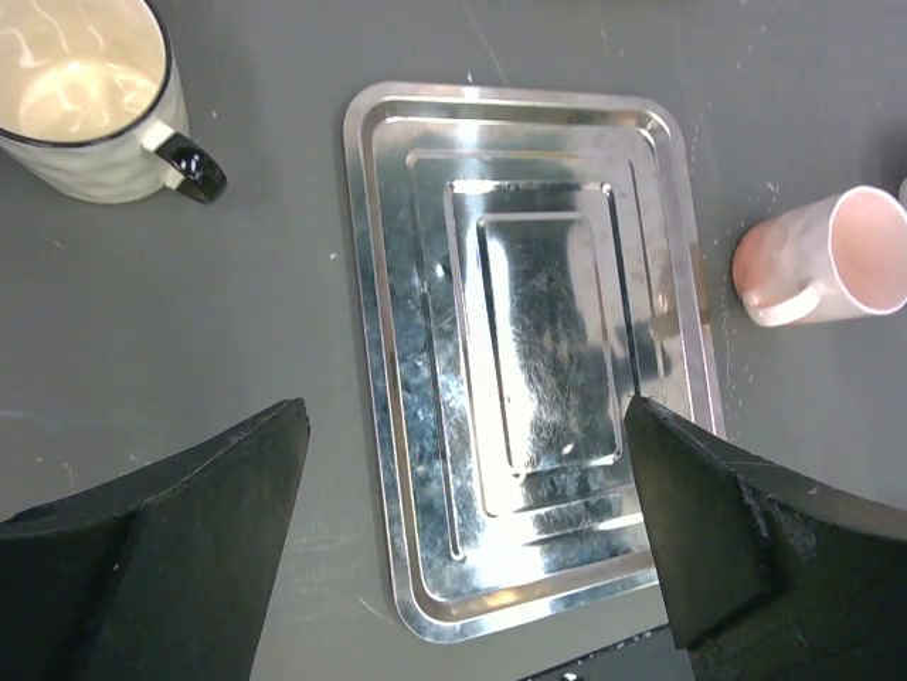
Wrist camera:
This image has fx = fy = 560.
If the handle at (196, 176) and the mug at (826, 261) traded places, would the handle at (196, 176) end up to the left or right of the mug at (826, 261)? right
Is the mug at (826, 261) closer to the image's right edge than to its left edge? yes
